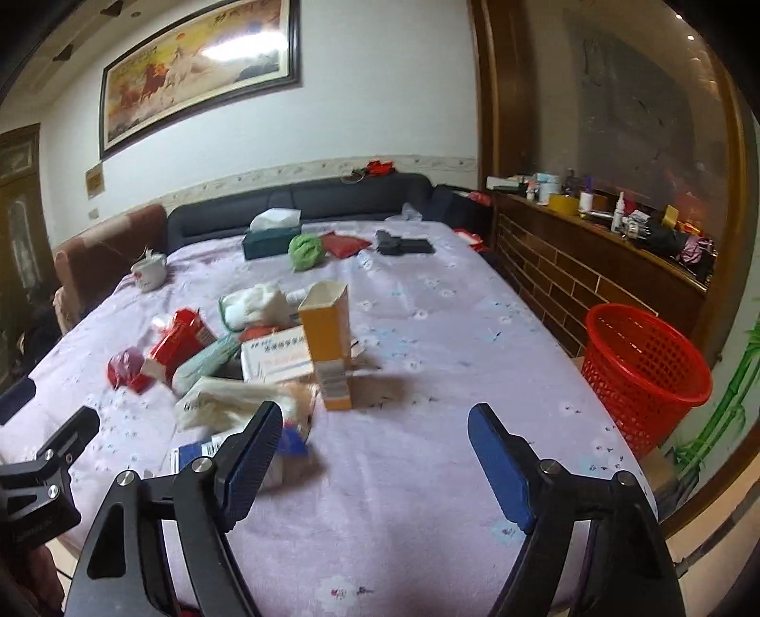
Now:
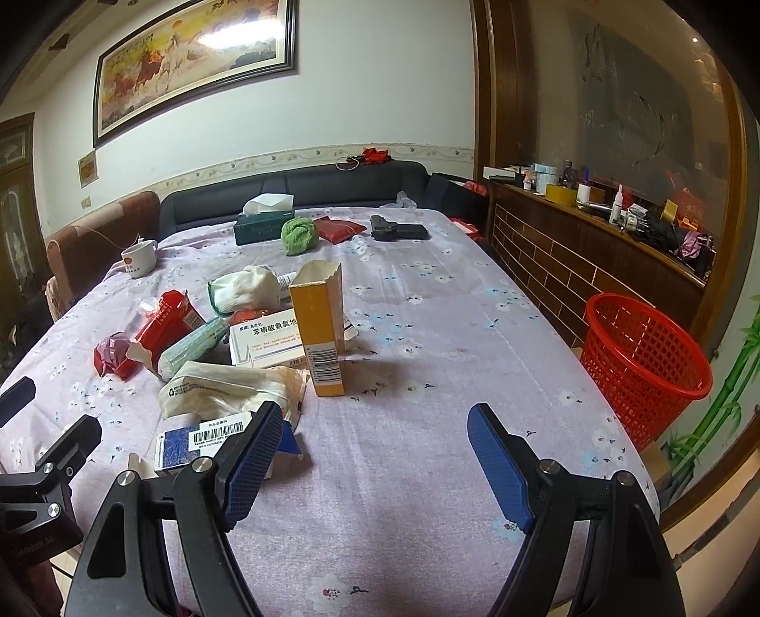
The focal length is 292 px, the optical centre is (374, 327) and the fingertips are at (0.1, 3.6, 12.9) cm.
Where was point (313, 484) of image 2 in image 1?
[323, 492]
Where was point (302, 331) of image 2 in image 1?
[311, 347]
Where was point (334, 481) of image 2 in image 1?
[342, 489]
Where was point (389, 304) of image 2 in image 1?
[394, 319]
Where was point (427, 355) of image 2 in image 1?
[432, 369]
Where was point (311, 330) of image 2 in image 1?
[320, 347]
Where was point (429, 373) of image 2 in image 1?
[433, 387]
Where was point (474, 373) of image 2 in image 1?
[477, 385]
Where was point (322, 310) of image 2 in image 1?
[330, 328]
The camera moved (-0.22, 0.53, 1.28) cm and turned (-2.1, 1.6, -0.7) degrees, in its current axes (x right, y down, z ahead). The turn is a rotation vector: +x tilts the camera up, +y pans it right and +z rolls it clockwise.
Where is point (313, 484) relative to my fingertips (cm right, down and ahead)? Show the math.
Match in image 1: (323, 492)
Lens distortion: too large to triangulate
Depth: about 17.0 cm
Right of the camera: about -4.0 cm
Down from the camera: about 10.3 cm
From the fingertips = (right, down, depth) - fingertips = (-4.0, 10.3, 17.0) - (0.1, 3.6, 12.9) = (-4.1, 6.7, 4.1) cm
Would closing now pinch that exact spot? no
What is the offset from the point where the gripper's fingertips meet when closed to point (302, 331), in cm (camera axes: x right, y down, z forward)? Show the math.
Match in image 1: (311, 347)
Lens distortion: small
Corrected for the turn = (311, 347) rotated by (2.1, -1.6, 0.7) degrees = (302, 336)
Disparity in y = 336 - 331 = 5 px, too small to triangulate
Depth: about 20.0 cm
Right of the camera = (x - centre x) * depth / focal length = (302 - 374) * 20.0 / 292 = -4.9 cm
Down from the camera = (y - centre y) * depth / focal length = (331 - 327) * 20.0 / 292 = 0.3 cm
From the fingertips = (right, down, depth) - fingertips = (-4.9, 0.3, 20.0) - (0.1, 3.6, 12.9) = (-5.0, -3.3, 7.1) cm
Would closing now pinch that exact spot? no
